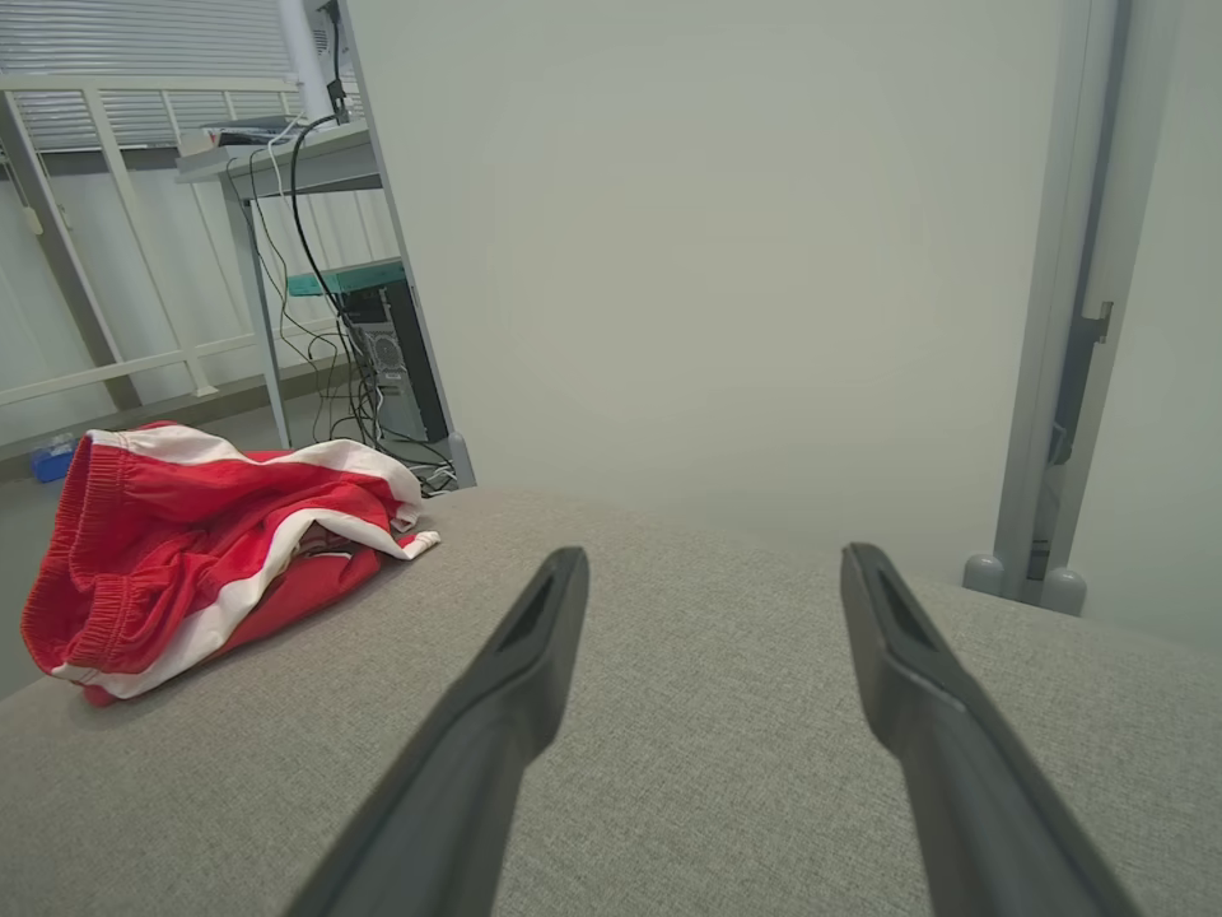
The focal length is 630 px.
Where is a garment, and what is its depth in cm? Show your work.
Location: (217, 539)
Edges: (158, 424), (256, 638)
Size in the image = √((256 − 158)² + (638 − 424)²) = 235 px
Physical size ≈ 14.8 cm
Depth = focal length × physical size ÷ size in the image = 630 × 14.8 ÷ 235 = 39.7 cm
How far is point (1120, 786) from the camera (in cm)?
25.3
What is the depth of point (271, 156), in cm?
123.9
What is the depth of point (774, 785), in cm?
26.5
